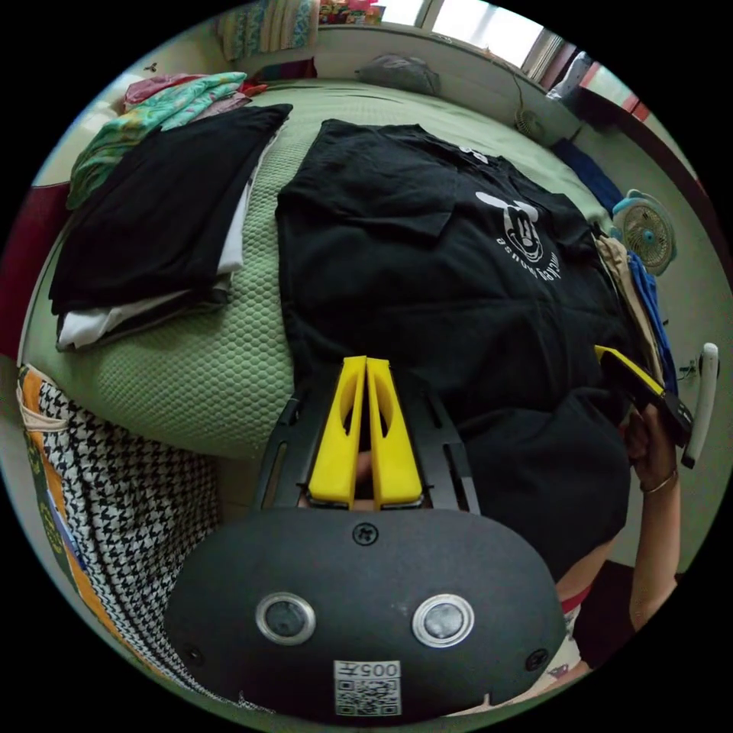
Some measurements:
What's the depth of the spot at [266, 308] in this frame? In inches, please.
Roughly 8.2 in
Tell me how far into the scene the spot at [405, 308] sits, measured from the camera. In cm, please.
Roughly 22.6 cm
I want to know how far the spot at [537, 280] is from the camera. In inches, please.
Roughly 10.5 in
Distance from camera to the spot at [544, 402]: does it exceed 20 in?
No
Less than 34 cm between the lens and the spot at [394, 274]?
Yes
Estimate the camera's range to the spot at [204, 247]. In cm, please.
Roughly 16.4 cm
